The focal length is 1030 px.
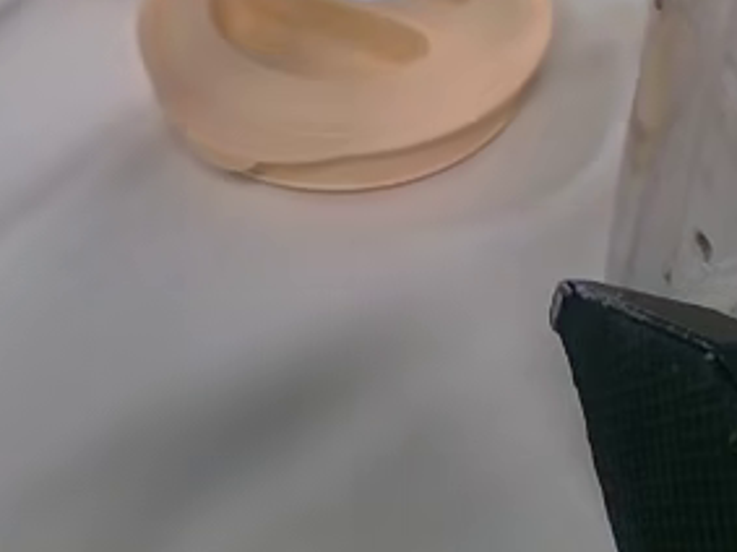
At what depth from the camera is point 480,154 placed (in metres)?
0.308

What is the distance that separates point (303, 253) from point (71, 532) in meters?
0.098

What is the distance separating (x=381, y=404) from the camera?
255mm

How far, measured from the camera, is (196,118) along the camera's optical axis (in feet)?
0.975

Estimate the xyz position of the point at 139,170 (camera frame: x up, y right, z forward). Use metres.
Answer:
(0.032, -0.069, 0.304)

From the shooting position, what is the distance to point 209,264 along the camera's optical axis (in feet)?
0.927

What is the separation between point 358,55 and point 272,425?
11.7 cm

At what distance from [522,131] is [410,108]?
0.038 meters

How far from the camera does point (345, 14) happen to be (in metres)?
0.312

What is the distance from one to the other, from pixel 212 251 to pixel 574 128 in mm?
112

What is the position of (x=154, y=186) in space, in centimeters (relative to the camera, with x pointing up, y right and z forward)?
(2.7, -6.3, 30.0)

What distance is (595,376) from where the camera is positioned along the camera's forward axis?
9.8 cm

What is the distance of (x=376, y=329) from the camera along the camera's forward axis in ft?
0.883

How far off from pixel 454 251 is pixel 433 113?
0.041 meters

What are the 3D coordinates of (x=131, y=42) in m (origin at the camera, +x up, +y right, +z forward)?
(0.079, -0.080, 0.340)

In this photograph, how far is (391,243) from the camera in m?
0.287

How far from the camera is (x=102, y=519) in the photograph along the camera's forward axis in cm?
23.5

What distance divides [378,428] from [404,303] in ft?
0.125
